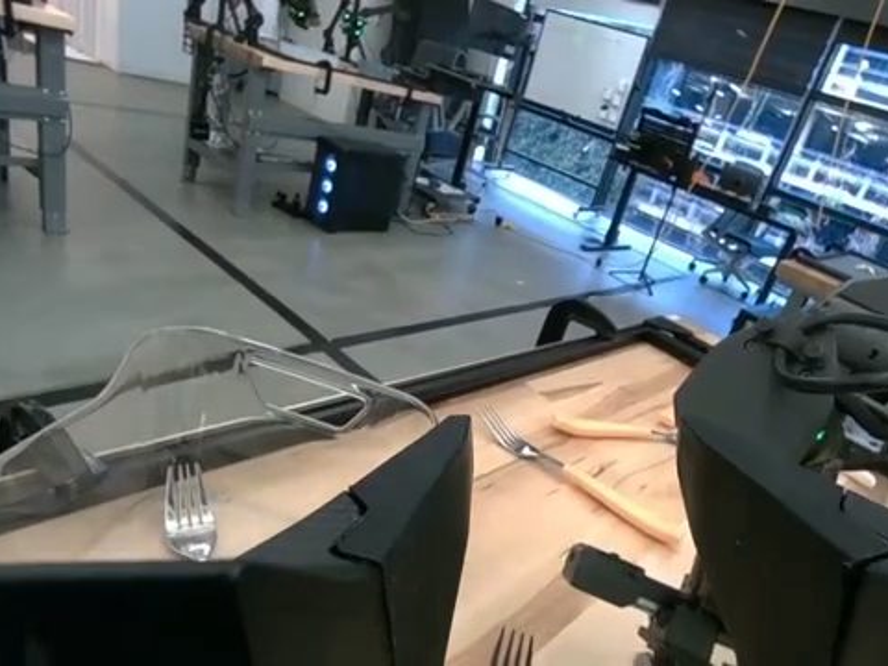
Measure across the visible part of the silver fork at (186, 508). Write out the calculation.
Real size ≈ 2.6 cm
Endpoints: (163, 508), (211, 508)
Size in pixels = 211 − 163 = 48 px
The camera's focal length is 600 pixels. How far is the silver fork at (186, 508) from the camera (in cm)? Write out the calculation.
Depth = focal length × real size / size in pixels = 600 × 2.6 / 48 = 32.5 cm
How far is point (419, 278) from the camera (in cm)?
315.9
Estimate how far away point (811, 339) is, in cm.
29.6
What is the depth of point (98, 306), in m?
2.05
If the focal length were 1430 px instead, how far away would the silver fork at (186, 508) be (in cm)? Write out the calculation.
Depth = focal length × real size / size in pixels = 1430 × 2.6 / 48 = 77.5 cm
